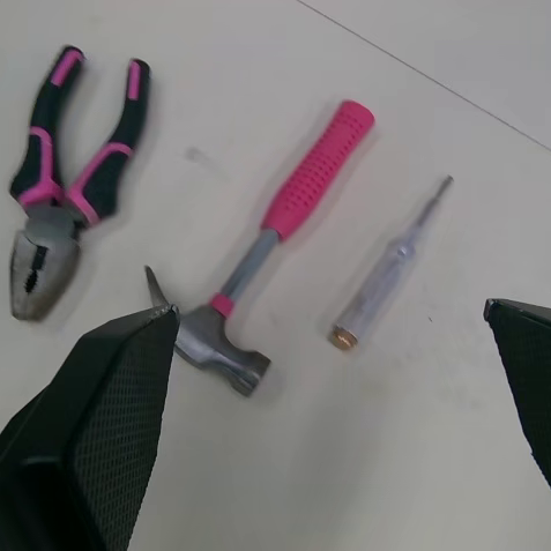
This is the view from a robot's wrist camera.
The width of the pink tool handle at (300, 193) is 0.8 inches.
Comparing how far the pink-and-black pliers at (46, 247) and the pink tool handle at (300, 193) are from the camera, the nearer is the pink-and-black pliers.
